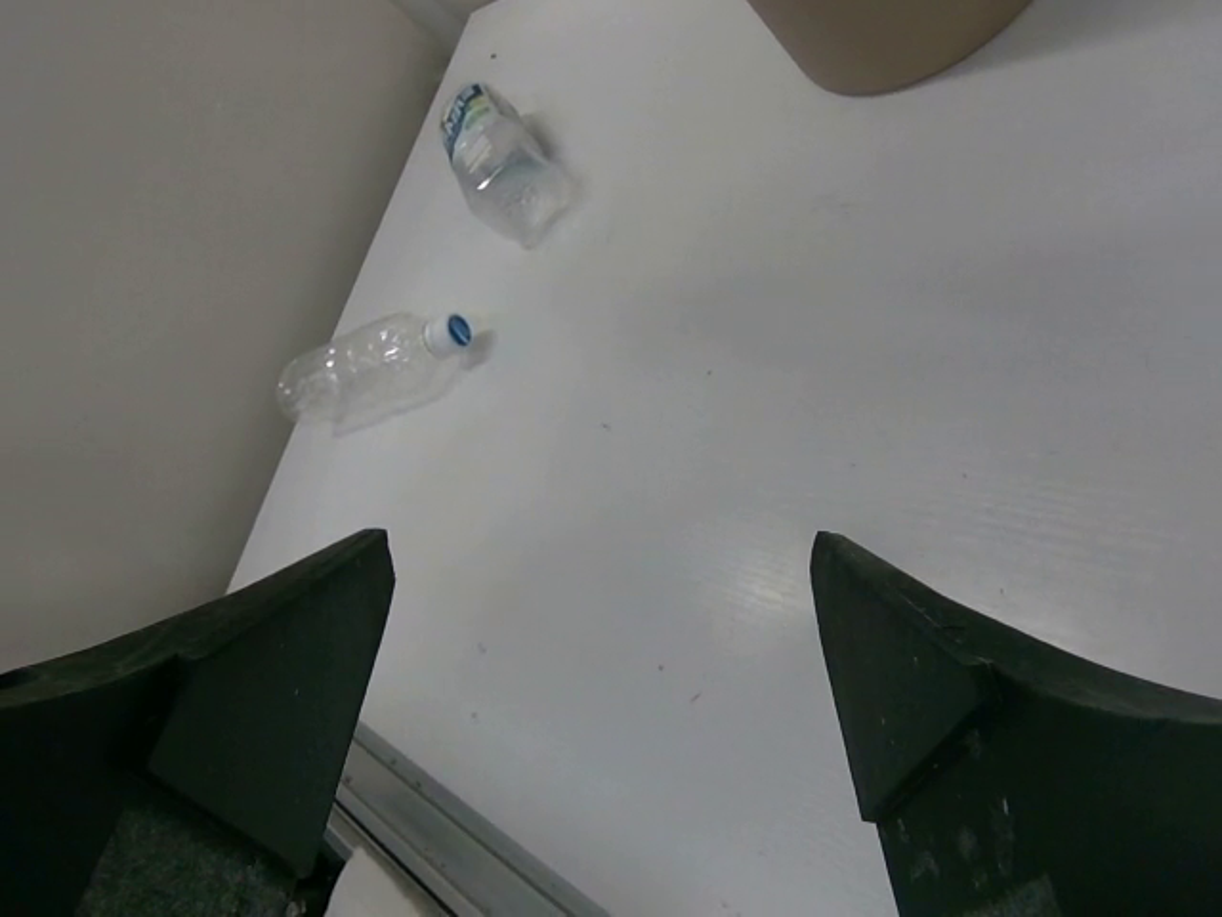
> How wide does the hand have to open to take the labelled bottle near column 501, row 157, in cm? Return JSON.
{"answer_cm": 7.9}
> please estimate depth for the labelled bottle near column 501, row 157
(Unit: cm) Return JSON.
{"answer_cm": 58.2}
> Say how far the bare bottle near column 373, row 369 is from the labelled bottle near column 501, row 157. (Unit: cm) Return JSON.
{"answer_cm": 20.0}
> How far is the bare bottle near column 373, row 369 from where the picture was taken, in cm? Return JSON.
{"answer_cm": 61.9}
